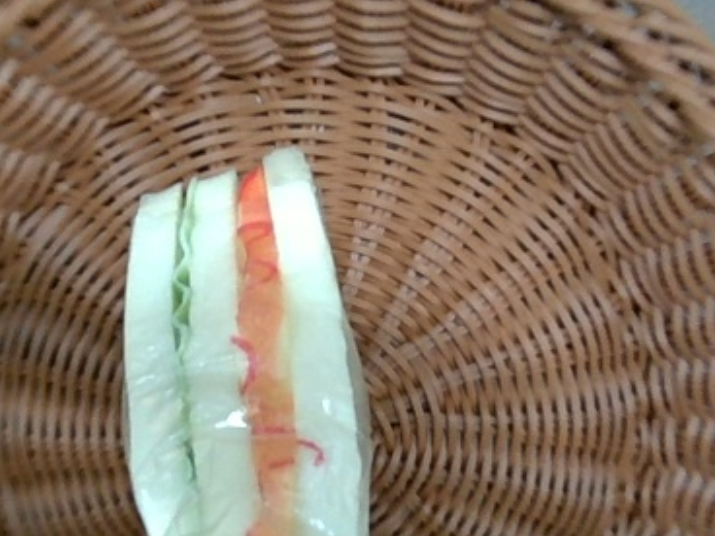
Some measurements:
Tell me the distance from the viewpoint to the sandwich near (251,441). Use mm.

144 mm

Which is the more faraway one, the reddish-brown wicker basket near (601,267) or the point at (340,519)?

The reddish-brown wicker basket near (601,267)

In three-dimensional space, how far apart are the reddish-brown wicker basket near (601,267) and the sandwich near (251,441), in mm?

140 mm

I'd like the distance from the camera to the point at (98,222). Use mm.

233 mm

